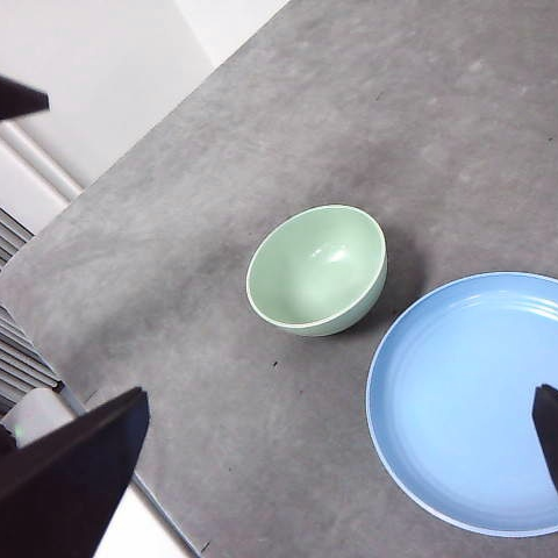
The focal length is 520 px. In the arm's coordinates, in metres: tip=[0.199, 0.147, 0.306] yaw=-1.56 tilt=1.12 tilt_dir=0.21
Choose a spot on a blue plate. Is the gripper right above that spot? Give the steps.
Blue plate: at (459, 366)
Spot straight below the gripper: below the image
Offset right in the image ≈ -0.004 m
Offset up in the image ≈ 0.160 m
Image right, in the arm's axes = (cos(yaw), sin(yaw)) = (cos(-1.56), sin(-1.56)) = (0.011, -1.000)
Image up, in the arm's axes = (-sin(yaw), cos(yaw)) = (1.000, 0.011)
Move = offset right × image right + offset up × image up = -0.004 × (0.011, -1.000) + 0.160 × (1.000, 0.011) = (0.160, 0.006) m
Target = tip + move = (0.199, 0.147) + (0.160, 0.006) = (0.359, 0.153) m
Distance to move = √(0.160² + 0.006²) = 0.160 m
Lined up (within 0.02 m)? 0.160 ≥ 0.02, so no
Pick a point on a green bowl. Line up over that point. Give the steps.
Green bowl: at (316, 272)
Spot straight below the gripper: below the image
Offset right in the image ≈ -0.129 m
Offset up in the image ≈ 0.292 m
Image right, in the arm's axes = (cos(yaw), sin(yaw)) = (cos(-1.56), sin(-1.56)) = (0.011, -1.000)
Image up, in the arm's axes = (-sin(yaw), cos(yaw)) = (1.000, 0.011)
Move = offset right × image right + offset up × image up = -0.129 × (0.011, -1.000) + 0.292 × (1.000, 0.011) = (0.291, 0.132) m
Target = tip + move = (0.199, 0.147) + (0.291, 0.132) = (0.490, 0.279) m
Distance to move = √(0.291² + 0.132²) = 0.320 m
Lined up before the move (within 0.02 m)? 0.320 ≥ 0.02, so no
